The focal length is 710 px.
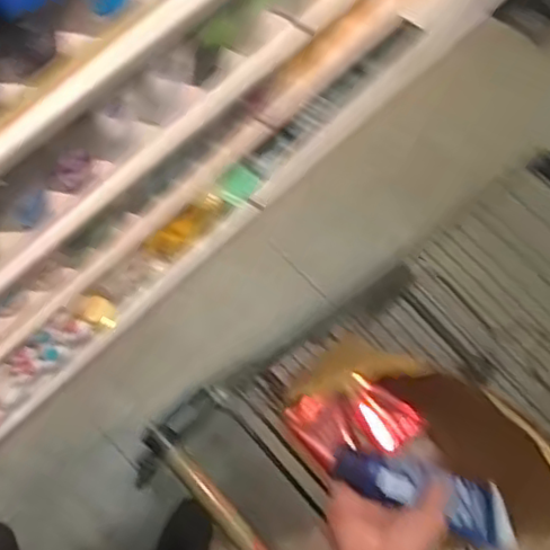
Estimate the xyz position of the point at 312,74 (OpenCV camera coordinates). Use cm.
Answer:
(7.8, -44.7, 161.4)

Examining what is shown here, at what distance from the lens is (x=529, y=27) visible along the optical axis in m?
2.532

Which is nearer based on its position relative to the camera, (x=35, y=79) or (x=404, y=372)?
(x=35, y=79)

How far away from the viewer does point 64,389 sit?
1.821m

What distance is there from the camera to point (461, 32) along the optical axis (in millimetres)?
2250

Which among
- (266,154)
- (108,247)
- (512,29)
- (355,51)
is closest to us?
(108,247)

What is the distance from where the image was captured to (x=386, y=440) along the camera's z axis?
3.372 ft

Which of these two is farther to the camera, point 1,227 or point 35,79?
point 1,227

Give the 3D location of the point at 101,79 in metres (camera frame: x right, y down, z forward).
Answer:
(-0.172, -0.195, 0.686)

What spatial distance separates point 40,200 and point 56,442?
107.0 cm

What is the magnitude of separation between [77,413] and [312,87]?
1008 mm

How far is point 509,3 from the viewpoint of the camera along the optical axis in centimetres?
248.1

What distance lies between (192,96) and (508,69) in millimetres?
1969

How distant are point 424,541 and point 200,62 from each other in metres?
0.689

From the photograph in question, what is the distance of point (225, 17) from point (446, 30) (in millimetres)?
1367

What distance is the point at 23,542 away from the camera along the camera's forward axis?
175.4 cm

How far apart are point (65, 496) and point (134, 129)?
1.171 m

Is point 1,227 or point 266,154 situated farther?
point 266,154

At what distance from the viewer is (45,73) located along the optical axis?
25.55 inches

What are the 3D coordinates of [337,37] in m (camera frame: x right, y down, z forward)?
(0.132, -0.529, 1.620)

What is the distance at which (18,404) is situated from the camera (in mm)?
1610

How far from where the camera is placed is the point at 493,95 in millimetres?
2775

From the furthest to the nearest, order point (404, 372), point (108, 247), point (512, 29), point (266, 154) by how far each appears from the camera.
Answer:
point (512, 29) → point (266, 154) → point (108, 247) → point (404, 372)
